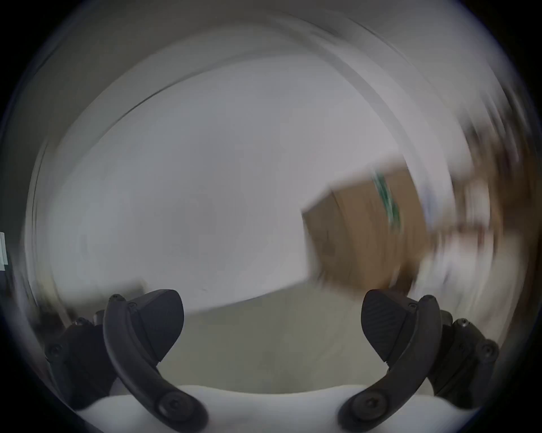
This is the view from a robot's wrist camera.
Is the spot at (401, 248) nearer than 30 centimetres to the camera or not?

No.

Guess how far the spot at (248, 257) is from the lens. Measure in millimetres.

Around 1169 millimetres.

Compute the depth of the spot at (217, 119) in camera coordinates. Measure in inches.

Around 52.4 inches.

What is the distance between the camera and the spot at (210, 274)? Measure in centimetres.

Around 112.8 centimetres.

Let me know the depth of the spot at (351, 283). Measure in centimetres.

Around 63.7 centimetres.

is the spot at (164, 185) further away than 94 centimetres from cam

Yes.

